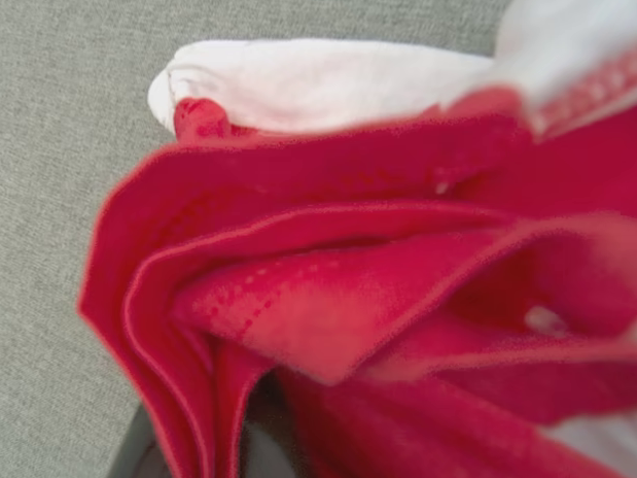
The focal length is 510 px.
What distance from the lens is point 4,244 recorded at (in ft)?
0.619

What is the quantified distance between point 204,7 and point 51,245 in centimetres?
10.6

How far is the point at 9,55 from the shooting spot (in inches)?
8.24

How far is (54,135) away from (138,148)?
0.044 meters

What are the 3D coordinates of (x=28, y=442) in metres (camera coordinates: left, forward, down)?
(0.109, 0.170, 0.078)

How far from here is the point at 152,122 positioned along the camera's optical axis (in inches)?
7.12

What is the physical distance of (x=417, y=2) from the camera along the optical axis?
0.168 m

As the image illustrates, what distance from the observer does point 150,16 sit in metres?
0.194

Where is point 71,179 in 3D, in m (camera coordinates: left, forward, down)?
(0.095, 0.186, -0.024)

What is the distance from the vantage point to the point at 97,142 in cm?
18.7

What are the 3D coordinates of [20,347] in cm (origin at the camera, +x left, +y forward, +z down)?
(11.6, 17.7, 4.2)

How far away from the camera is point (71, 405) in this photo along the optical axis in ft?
0.549

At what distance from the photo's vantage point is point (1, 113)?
0.666 ft

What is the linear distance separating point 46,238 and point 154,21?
9.4cm

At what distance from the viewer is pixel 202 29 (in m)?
0.187
